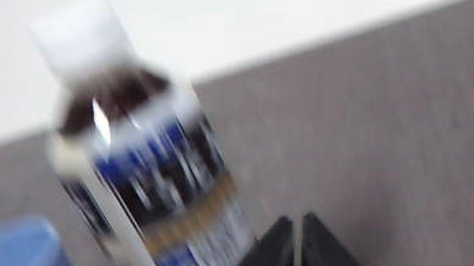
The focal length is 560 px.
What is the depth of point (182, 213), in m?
0.215
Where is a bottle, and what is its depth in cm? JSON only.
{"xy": [134, 156], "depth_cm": 20.3}
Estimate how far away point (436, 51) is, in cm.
60.5
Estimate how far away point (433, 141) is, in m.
0.450
